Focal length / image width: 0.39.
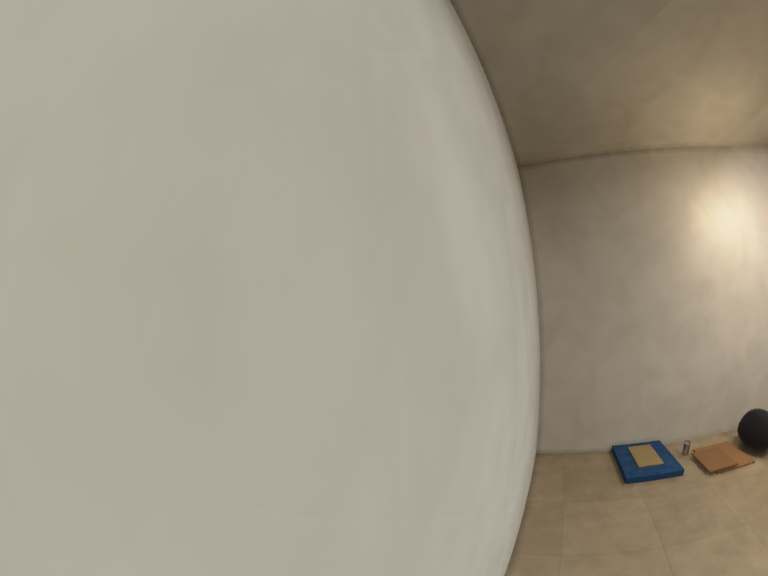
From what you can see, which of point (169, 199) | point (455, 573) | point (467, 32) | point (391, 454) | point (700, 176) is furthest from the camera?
point (700, 176)

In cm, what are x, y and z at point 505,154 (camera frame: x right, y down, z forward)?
(55.2, -60.6, 118.2)

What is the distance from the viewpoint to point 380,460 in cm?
12.9

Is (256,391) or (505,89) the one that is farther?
(505,89)

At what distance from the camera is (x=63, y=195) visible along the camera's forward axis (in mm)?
35

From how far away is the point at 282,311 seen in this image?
0.301 feet

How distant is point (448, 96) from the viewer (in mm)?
346

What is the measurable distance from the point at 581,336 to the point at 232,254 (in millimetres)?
2676

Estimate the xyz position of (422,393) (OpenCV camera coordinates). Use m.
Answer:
(0.024, 0.065, 0.175)

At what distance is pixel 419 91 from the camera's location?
23.9 cm

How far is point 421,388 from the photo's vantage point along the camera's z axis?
6.87 inches

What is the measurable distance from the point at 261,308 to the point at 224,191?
0.037 metres

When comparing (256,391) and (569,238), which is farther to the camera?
(569,238)

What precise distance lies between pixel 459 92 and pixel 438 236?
1.242 ft

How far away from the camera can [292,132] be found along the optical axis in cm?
10.0

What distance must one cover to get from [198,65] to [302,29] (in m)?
0.073

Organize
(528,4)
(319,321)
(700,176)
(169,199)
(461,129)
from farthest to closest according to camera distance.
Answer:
(700,176) → (528,4) → (461,129) → (319,321) → (169,199)

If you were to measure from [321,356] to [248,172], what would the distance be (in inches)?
2.70

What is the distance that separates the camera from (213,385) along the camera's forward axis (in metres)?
0.067

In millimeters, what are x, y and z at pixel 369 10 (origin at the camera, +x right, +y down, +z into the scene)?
(-12, -230, 171)

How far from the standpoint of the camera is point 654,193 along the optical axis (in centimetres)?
180.6

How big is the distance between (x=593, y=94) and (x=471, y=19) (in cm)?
109.2

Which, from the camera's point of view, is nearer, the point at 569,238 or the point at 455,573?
the point at 455,573
